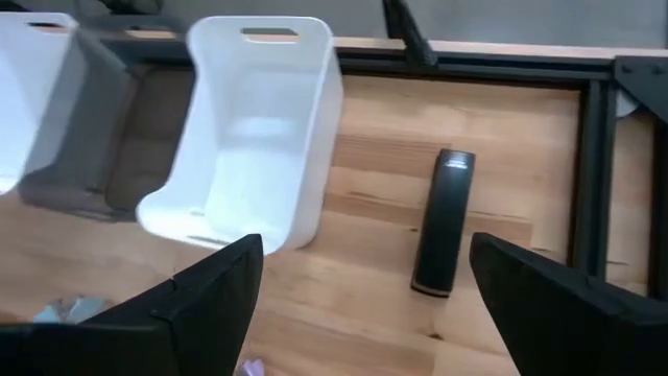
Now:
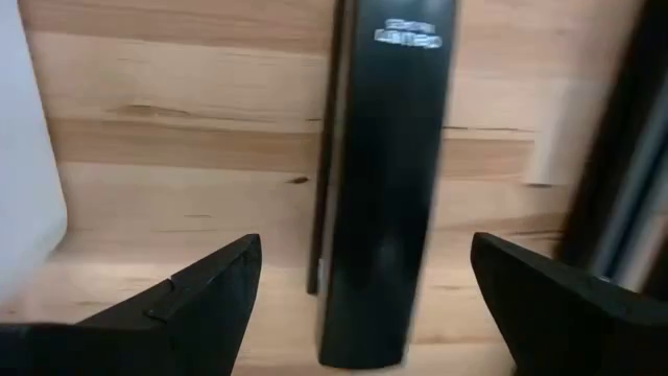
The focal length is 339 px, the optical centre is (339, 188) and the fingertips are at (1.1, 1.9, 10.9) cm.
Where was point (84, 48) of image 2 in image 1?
[344, 171]
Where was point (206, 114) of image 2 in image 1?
[380, 197]
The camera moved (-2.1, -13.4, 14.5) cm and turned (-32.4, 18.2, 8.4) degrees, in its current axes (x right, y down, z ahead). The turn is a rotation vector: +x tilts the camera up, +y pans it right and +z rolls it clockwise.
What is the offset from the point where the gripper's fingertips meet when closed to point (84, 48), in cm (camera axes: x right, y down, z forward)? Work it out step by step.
In image 1: (344, 171)
Lens distortion: small
Corrected for the turn = (344, 171) rotated by (32.4, -18.2, -8.4) degrees = (197, -52)
Shift in x = 197 - 84 = 113 px
Pixels from centre = 197 - 339 = -142 px
Depth = (focal length × move right - pixels from centre × move ahead) / shift = (339 × (-2.1) - (-142) × 14.5) / 113 = (-711.9 - (-2059)) / 113 = 1347.1 / 113 = 11.9 cm
Right of the camera ≈ -9.1 cm
Down from the camera ≈ -5.0 cm
Offset = (right, down, depth) - fingertips = (-9.1, -5.0, 11.9) - (1.1, 1.9, 10.9) = (-10.2, -6.9, 1.0) cm
Is that point where the fingertips would close? no
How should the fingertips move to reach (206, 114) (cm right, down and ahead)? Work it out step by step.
In image 1: (380, 197)
Lens distortion: small
Corrected for the turn = (380, 197) rotated by (32.4, -18.2, -8.4) degrees = (251, -16)
Shift in y = -16 - 114 = -130 px
Pixels from centre = -16 - 188 = -204 px
Depth = (focal length × move down - pixels from centre × move ahead) / shift = (339 × (-13.4) - (-204) × 14.5) / (-130) = (-4542.6 - (-2958)) / (-130) = -1584.6 / (-130) = 12.2 cm
Right of the camera = (x - centre x) × depth / focal length = (206 - 339) × 12.2 / 339 = -4.8 cm
Down from the camera = (y - centre y) × depth / focal length = (114 - 188) × 12.2 / 339 = -2.7 cm
Offset = (right, down, depth) - fingertips = (-4.8, -2.7, 12.2) - (1.1, 1.9, 10.9) = (-5.9, -4.6, 1.3) cm
Is that point where the fingertips would close? no
